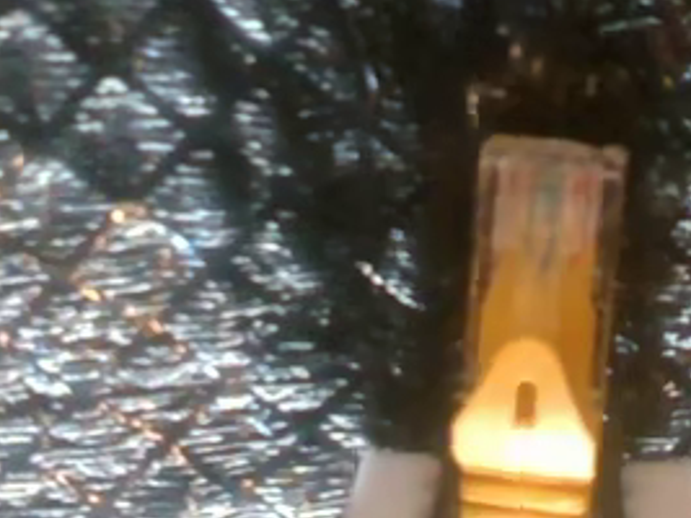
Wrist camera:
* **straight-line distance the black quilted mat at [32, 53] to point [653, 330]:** 0.06 metres
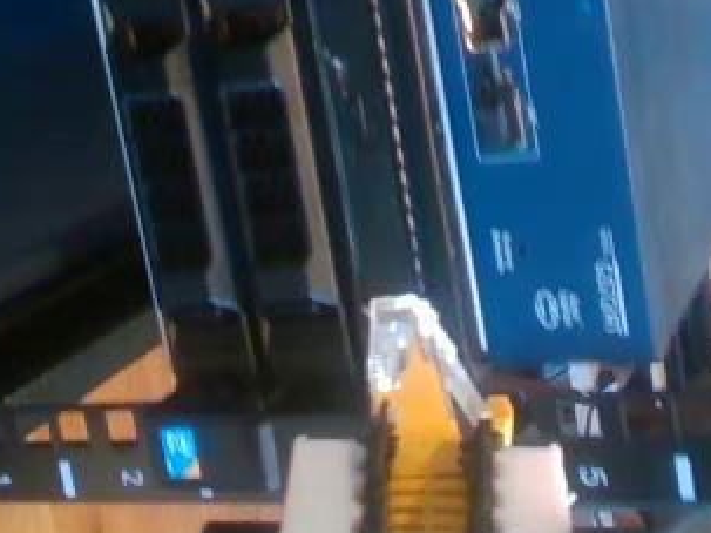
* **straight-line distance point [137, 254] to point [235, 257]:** 0.27 metres
